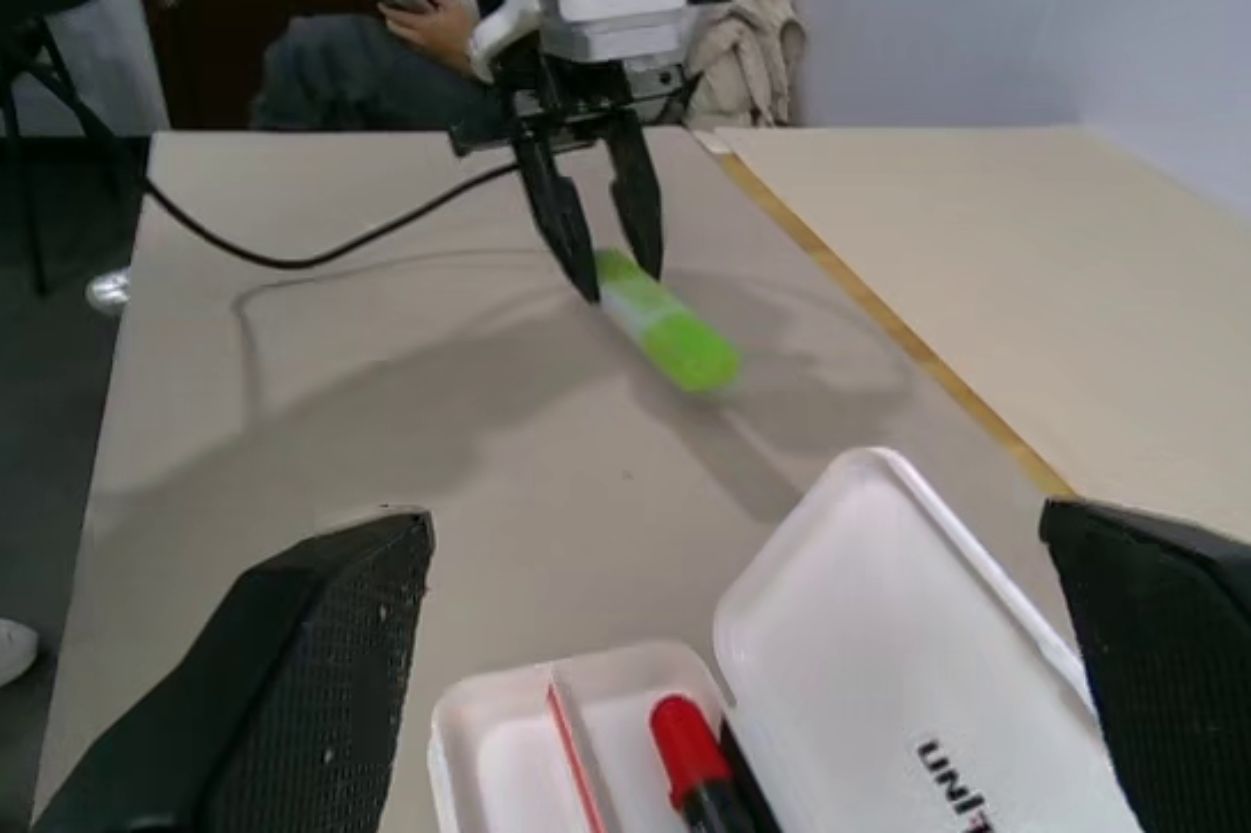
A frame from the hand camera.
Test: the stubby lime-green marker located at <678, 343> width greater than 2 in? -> Nope
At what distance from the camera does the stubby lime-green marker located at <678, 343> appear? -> 0.373 m
